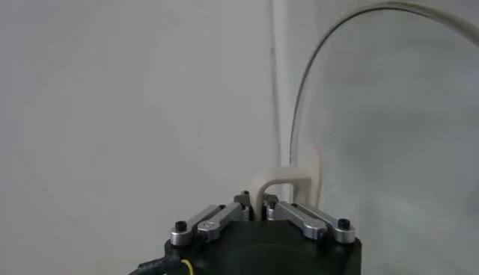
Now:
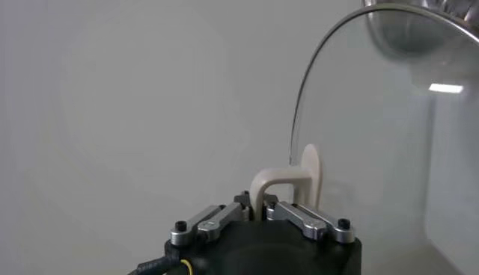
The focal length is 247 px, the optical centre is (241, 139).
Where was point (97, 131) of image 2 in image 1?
out of view
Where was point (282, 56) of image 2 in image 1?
[89, 26]
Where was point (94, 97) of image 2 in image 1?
out of view
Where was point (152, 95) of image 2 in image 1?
out of view
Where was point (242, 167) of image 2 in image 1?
[57, 173]
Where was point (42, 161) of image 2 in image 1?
out of view
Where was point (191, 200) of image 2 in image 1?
out of view
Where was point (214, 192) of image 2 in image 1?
[23, 211]
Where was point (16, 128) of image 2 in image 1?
out of view
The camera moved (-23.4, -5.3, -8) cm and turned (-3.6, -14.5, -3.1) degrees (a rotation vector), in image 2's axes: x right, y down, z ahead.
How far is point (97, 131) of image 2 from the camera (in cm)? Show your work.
Match in image 1: out of view, so can't triangulate
Depth ≈ 67.9 cm
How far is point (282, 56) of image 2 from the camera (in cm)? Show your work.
Match in image 1: (89, 26)
Lens distortion: small
With the camera's turn undone = (89, 26) rotated by (3.6, 14.5, 3.1) degrees = (168, 14)
Shift in x = 168 - 282 = -114 px
Pixels from centre = 168 - 241 = -73 px
Depth = (focal length * move right - pixels from centre * move ahead) / shift = (247 * (-23.4) - (-73) * (-8)) / (-114) = (-5779.8 - 584) / (-114) = -6363.8 / (-114) = 55.8 cm
